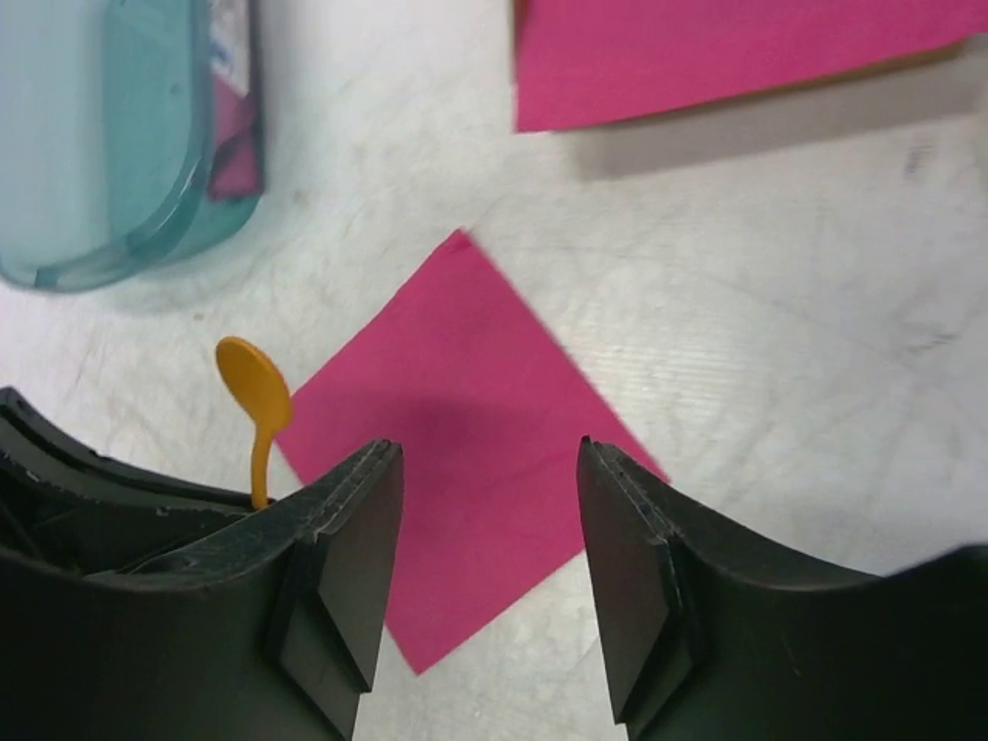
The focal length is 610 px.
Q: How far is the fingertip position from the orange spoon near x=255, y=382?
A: That's about 13.4 cm.
